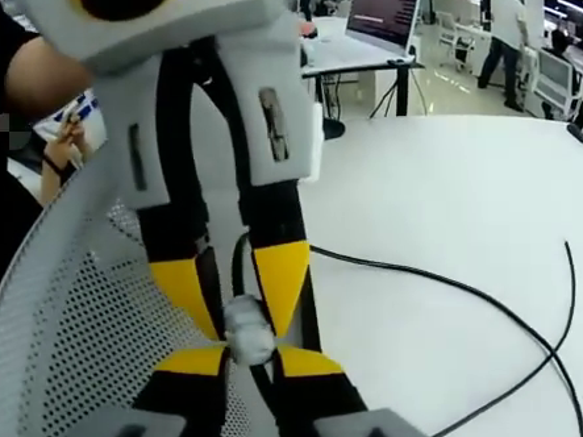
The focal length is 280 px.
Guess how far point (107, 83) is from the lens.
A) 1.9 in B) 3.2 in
B)

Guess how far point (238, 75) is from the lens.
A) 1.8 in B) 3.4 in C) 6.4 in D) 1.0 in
B)

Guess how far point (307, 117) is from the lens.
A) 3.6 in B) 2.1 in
A)

